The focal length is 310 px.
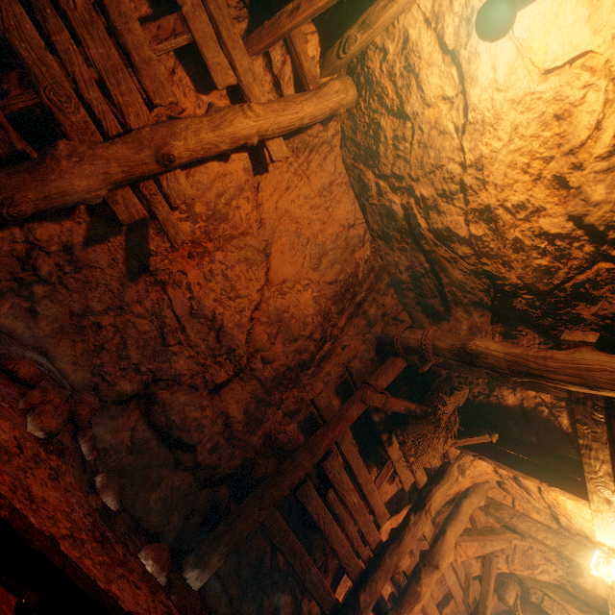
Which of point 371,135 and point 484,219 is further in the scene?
point 371,135

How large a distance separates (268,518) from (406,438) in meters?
2.25

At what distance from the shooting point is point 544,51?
252 cm

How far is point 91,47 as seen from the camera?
2.58 meters

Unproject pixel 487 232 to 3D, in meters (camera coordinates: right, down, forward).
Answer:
(2.03, -0.85, 3.46)

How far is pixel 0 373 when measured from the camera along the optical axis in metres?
2.16

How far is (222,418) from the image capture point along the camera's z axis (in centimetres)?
378

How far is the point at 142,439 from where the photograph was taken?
10.5 ft

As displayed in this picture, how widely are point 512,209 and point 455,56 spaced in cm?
158

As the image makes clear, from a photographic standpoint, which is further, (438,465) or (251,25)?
(438,465)

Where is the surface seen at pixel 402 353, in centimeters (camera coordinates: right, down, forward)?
(142, 68, 461)

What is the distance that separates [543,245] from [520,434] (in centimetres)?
330

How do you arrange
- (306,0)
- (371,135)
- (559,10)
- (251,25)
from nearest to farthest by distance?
(559,10) < (306,0) < (251,25) < (371,135)

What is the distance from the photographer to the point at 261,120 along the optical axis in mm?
3162

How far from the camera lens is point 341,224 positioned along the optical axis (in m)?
4.80

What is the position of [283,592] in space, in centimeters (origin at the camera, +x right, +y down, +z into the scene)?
(-32, 386, 416)

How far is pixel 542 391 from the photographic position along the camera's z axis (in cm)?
379

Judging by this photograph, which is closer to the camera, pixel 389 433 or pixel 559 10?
pixel 559 10

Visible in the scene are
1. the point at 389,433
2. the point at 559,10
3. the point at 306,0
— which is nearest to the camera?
the point at 559,10

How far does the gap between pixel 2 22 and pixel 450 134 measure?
3.95 m

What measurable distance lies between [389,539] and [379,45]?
675cm

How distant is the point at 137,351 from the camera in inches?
134

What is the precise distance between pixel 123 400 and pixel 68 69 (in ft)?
9.96
